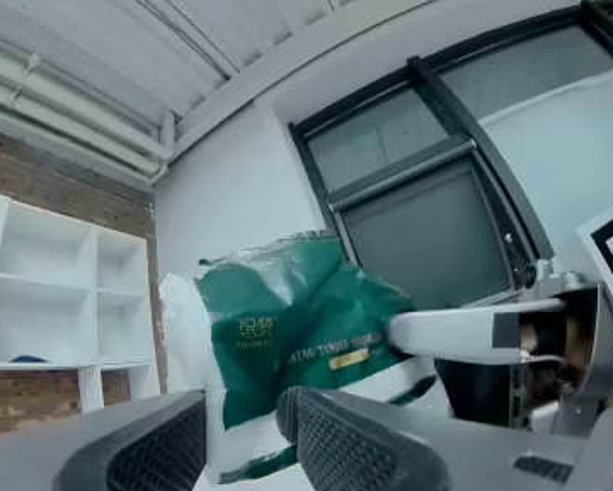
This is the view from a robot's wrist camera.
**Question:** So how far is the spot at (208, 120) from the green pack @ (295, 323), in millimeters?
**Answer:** They're about 1778 mm apart.

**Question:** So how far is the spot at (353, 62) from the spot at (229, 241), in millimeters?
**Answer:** They're about 1311 mm apart.

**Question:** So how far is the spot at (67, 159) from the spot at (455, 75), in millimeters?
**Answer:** They're about 2486 mm apart.

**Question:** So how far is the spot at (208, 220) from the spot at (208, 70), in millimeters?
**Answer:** They're about 994 mm apart.

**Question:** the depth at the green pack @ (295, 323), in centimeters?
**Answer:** 12.6 cm from the camera.

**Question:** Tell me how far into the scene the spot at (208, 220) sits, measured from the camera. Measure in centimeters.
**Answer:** Approximately 146.2 cm.

